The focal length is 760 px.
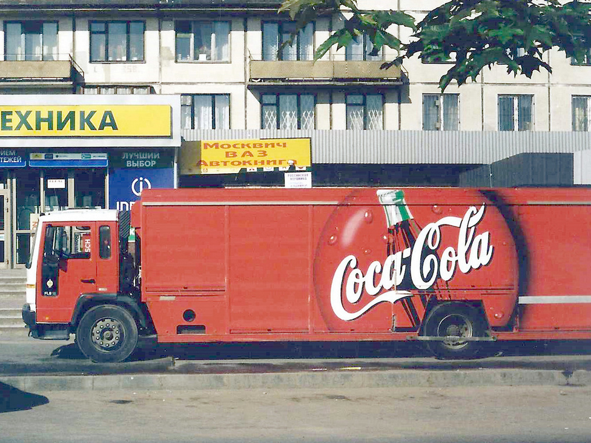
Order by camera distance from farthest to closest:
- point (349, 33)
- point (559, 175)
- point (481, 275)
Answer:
point (559, 175) > point (481, 275) > point (349, 33)

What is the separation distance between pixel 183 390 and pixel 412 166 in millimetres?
19192

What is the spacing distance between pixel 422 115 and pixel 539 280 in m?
18.4

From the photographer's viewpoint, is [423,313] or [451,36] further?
[423,313]

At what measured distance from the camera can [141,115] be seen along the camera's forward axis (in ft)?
74.1

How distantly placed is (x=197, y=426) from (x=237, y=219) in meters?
4.57

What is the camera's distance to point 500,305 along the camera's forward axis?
13485mm

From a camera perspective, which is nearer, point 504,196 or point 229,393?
point 229,393

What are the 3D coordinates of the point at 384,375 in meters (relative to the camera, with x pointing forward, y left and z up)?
(11.91, -1.37, -2.39)

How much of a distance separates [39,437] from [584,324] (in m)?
9.46

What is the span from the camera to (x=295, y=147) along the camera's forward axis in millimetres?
24999

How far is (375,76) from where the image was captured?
1189 inches

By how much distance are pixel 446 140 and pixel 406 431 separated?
67.9 feet

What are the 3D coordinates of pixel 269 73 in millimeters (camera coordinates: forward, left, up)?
(29639, 1000, 5744)

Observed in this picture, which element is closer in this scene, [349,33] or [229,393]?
[349,33]

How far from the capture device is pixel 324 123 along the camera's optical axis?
3072 cm

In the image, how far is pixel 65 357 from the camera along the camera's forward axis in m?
14.0

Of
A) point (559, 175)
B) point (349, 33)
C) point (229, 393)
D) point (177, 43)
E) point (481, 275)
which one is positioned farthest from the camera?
point (177, 43)

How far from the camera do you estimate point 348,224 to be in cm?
1336

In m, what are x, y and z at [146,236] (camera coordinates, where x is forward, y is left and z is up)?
(13.06, 2.56, -0.27)

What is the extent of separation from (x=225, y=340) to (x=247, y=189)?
264 centimetres

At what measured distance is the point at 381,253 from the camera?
43.9ft

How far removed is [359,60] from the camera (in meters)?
30.2
